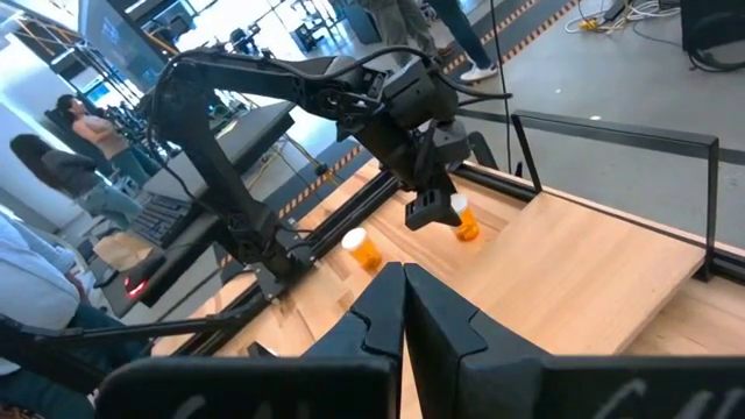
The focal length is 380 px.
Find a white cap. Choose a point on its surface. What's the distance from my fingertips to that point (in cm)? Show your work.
Where the fingertips would meet: pixel (406, 276), depth ~ 10.9 cm
White cap: pixel (353, 240), depth ~ 64.5 cm
Ahead = object depth - fingertip depth = 64.5 - 10.9 = 53.6 cm
Right of the fingertips ~ -3.9 cm
Down from the fingertips ~ 3.0 cm
Straight-line distance = sqrt(ahead**2 + right**2 + down**2) = sqrt(53.6**2 + (-3.9)**2 + 3.0**2) = 53.8 cm
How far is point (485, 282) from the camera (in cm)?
47.0
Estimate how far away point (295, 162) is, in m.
3.22
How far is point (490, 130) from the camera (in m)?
2.34
